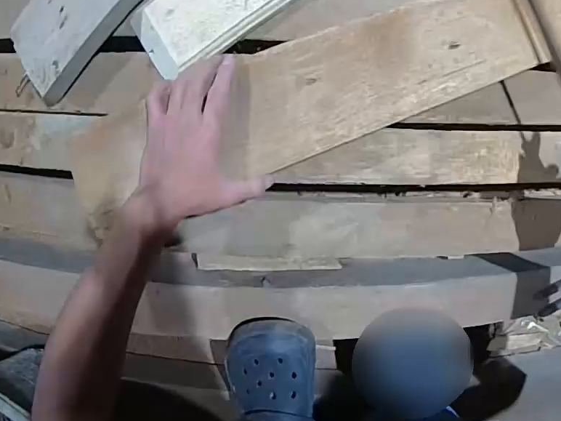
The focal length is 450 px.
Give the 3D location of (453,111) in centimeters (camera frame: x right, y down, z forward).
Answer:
(21.1, -12.1, 50.9)

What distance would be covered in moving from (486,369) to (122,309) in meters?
0.575

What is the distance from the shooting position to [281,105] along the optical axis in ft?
1.436

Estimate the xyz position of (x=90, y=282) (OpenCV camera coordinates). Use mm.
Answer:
(-164, 66, 352)

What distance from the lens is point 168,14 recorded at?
46.3 centimetres

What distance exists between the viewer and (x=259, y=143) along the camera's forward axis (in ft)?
1.450

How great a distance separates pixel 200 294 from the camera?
1.804 ft

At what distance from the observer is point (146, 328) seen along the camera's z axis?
0.571 m

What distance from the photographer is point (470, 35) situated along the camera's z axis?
1.370 feet

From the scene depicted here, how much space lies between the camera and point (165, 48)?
18.58 inches

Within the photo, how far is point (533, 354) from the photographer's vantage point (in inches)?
26.22

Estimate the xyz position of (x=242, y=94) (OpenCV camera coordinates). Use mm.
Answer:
(-41, -112, 438)

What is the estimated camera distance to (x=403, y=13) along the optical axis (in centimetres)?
41.7
